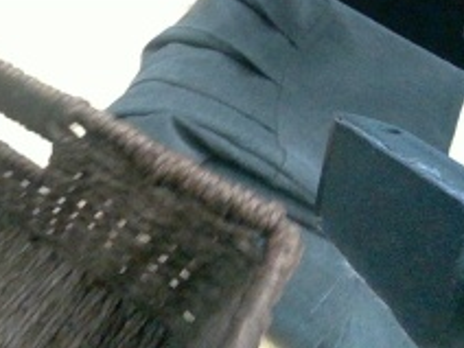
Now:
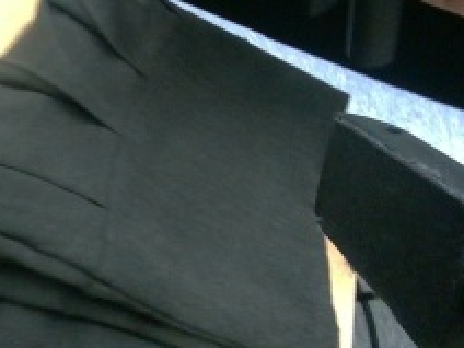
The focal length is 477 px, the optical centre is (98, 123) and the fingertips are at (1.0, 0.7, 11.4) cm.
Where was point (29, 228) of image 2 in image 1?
[232, 131]
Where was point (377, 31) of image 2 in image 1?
out of view
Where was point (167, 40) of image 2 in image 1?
[316, 19]
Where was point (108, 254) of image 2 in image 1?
[287, 158]
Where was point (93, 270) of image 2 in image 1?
[278, 164]
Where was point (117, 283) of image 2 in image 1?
[295, 178]
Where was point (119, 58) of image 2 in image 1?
[276, 30]
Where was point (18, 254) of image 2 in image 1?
[226, 148]
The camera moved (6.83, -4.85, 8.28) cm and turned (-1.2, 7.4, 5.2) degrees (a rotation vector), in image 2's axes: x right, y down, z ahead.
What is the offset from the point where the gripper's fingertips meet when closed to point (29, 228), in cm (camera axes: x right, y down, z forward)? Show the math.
Same point in image 1: (232, 131)
Lens distortion: small
With the camera's turn undone = (232, 131) rotated by (1.2, -7.4, -5.2) degrees = (167, 112)
Disparity in x = 167 - 29 = 138 px
Pixels from centre = 167 - 98 = 69 px
Depth = (focal length * move right - pixels from centre * move ahead) / disparity = (477 * 6.83 - 69 * 8.28) / 138 = (3257.91 - 571.32) / 138 = 2686.59 / 138 = 19.5 cm
Right of the camera = (x - centre x) * depth / focal length = (29 - 98) * 19.5 / 477 = -2.8 cm
Down from the camera = (y - centre y) * depth / focal length = (228 - 123) * 19.5 / 477 = 4.3 cm
Offset = (right, down, depth) - fingertips = (-2.8, 4.3, 19.5) - (1.0, 0.7, 11.4) = (-3.8, 3.6, 8.1) cm
Between the fingers? no
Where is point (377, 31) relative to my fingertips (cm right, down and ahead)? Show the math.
Same point in image 1: out of view, so can't triangulate
Depth: about 25.3 cm
Right of the camera = (x - centre x) * depth / focal length = (377 - 98) * 25.3 / 477 = 14.8 cm
Down from the camera = (y - centre y) * depth / focal length = (31 - 123) * 25.3 / 477 = -4.9 cm
Offset = (right, down, depth) - fingertips = (14.8, -4.9, 25.3) - (1.0, 0.7, 11.4) = (13.8, -5.6, 13.9) cm
Between the fingers? no
